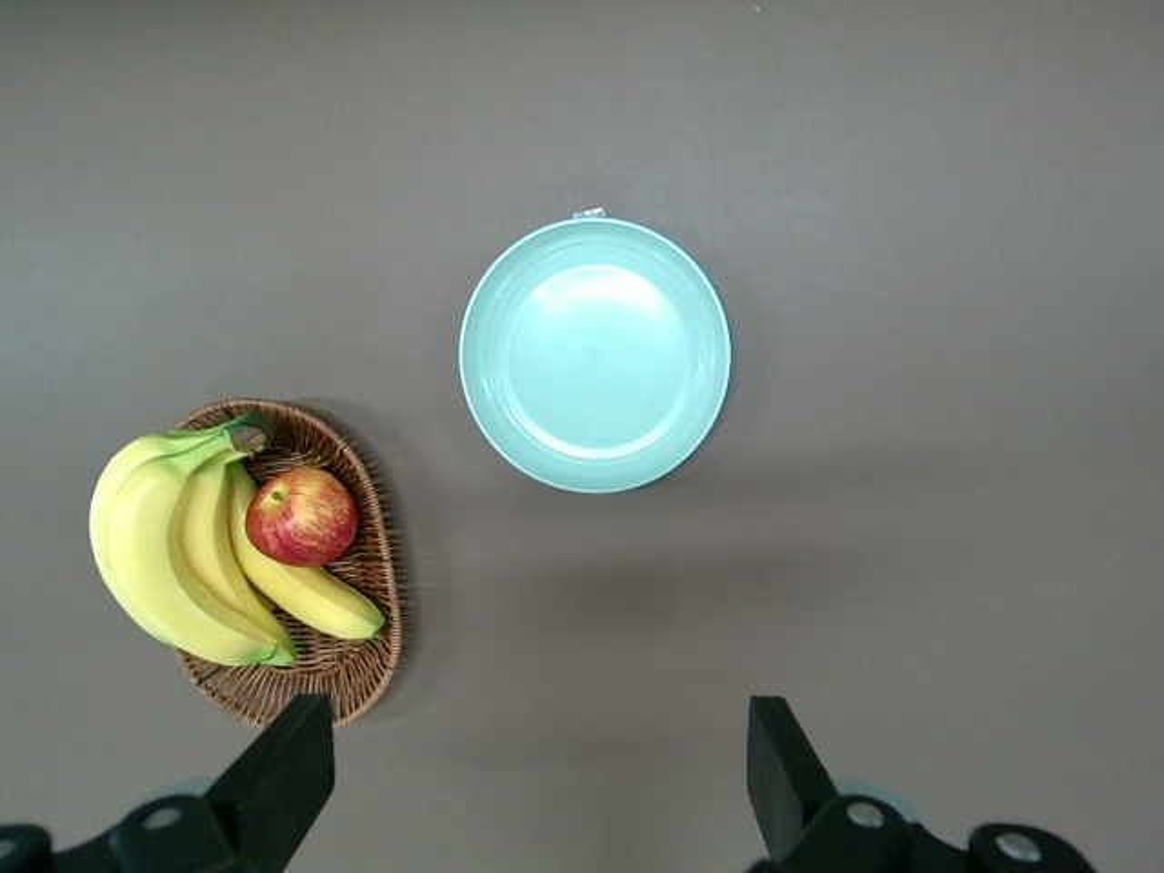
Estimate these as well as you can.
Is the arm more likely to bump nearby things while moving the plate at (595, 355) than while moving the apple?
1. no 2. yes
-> 2
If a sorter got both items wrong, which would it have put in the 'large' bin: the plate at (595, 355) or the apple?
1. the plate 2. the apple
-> 2
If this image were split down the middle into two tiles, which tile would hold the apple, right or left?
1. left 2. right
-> 1
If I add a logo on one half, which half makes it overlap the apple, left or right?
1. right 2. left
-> 2
